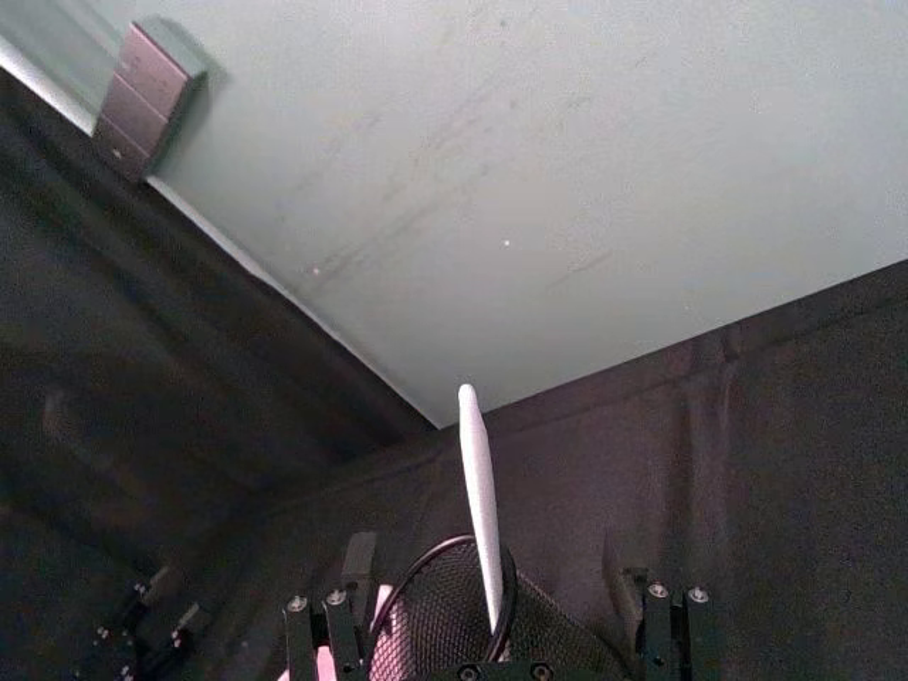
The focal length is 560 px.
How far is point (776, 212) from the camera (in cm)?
64.0
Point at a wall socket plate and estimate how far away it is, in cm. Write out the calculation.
Position in the image: (149, 92)
Edge pixels: (110, 84), (181, 114)
Apparent size = √((181 − 110)² + (114 − 84)²) = 77 px
Real size ≈ 10.2 cm
Distance from the camera = focal length × real size / apparent size = 560 × 10.2 / 77 = 74.2 cm
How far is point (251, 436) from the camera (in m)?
0.999
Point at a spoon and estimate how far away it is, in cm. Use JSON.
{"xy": [483, 527], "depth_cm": 21.0}
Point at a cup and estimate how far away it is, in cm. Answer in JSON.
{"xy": [454, 617], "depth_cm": 28.0}
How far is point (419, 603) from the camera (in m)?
0.282
